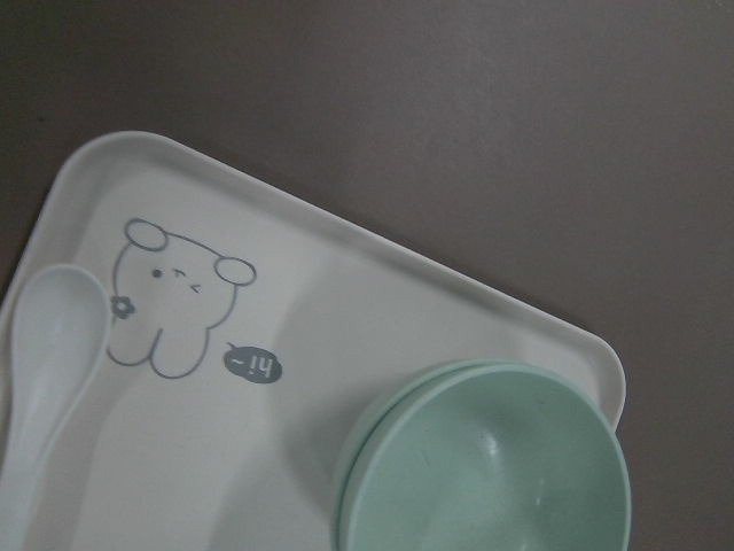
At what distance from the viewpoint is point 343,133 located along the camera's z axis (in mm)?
264

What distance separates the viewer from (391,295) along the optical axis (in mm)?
275

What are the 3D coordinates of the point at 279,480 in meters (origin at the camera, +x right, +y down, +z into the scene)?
(-0.043, 0.099, 0.262)

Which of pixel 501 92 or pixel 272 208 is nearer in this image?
pixel 272 208

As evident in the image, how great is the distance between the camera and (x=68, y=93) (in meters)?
0.226

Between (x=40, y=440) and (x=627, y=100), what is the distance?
350 millimetres

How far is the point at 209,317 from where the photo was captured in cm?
24.8

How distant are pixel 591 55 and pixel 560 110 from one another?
3.9 cm

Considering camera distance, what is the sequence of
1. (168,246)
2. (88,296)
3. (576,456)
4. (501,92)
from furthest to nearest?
(501,92) > (576,456) > (168,246) > (88,296)

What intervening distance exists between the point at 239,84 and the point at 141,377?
5.55 inches

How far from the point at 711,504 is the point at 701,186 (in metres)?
0.211

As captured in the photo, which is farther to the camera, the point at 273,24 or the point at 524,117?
the point at 524,117

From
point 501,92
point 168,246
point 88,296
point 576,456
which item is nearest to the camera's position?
point 88,296

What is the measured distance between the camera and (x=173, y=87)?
23.9cm

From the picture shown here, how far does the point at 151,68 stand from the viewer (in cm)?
23.6

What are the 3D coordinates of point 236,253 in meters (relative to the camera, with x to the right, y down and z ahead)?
(-0.061, -0.012, 0.250)

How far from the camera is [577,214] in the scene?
30.9cm

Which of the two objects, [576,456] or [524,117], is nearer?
[576,456]

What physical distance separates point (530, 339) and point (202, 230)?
185 millimetres

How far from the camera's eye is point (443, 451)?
10.43 inches

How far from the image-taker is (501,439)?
0.268m

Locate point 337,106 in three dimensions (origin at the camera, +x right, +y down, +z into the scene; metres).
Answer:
(-0.015, -0.085, 0.262)

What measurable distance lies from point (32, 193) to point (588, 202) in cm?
28.4
